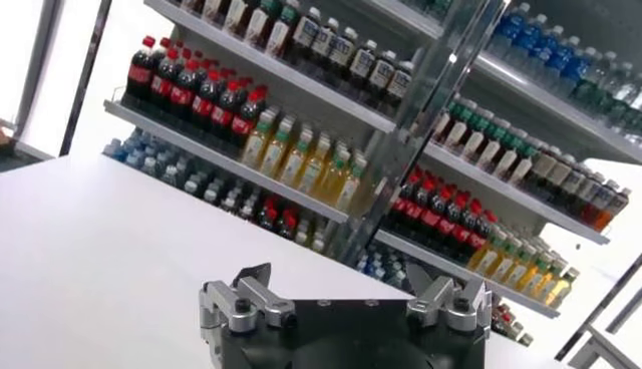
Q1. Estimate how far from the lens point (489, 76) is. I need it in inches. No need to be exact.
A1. 47 in.

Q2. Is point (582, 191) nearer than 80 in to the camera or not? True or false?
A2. True.

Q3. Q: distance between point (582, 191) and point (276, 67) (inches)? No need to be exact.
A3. 48 in.

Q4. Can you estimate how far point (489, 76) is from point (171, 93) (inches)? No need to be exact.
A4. 44 in.

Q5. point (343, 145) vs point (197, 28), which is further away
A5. Point (343, 145).

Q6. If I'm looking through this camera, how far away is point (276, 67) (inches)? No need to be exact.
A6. 41 in.

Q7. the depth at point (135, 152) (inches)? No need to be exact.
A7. 46 in.

